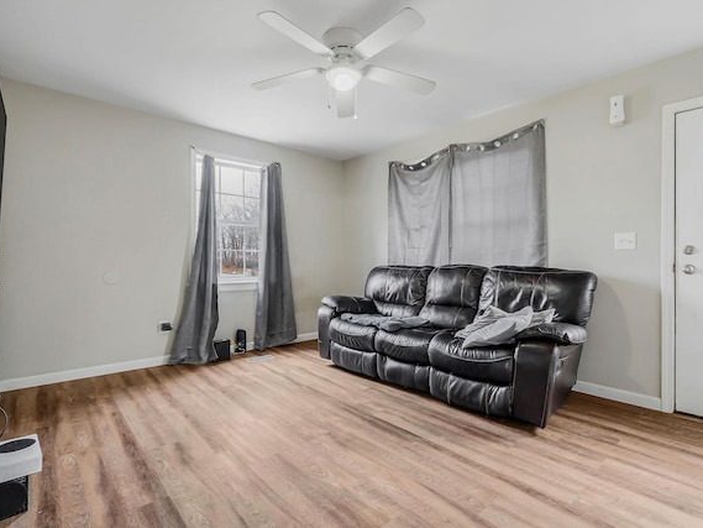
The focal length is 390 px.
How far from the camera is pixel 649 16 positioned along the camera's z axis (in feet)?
7.27

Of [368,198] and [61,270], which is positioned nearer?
[61,270]

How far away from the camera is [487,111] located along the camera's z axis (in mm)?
3681

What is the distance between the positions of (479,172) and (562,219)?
0.93 metres

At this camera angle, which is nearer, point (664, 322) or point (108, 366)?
point (664, 322)

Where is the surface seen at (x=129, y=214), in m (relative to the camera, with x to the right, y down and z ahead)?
(-2.12, -0.47, 3.75)

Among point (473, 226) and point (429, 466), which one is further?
point (473, 226)

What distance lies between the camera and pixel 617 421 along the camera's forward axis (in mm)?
2472

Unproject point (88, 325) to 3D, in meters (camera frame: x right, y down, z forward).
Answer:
(-2.35, 0.55, 3.52)

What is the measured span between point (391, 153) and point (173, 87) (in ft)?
8.18

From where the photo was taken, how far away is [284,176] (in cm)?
492

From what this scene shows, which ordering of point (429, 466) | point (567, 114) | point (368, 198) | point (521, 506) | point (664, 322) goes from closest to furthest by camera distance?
point (521, 506) → point (429, 466) → point (664, 322) → point (567, 114) → point (368, 198)

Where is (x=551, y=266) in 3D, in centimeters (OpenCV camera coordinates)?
(171, 2, 326)

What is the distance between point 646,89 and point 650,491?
2.64 m

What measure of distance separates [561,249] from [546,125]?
108 centimetres

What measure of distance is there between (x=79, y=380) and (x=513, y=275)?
3.81 metres

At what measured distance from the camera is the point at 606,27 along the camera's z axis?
2341mm

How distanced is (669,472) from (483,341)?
42.3 inches

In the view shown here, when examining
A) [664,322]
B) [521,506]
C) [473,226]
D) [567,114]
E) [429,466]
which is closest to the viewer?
[521,506]

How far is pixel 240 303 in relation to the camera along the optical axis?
4.53 m

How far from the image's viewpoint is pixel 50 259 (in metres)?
3.34

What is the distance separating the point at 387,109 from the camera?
3.66 metres

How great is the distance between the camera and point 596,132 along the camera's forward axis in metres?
3.00
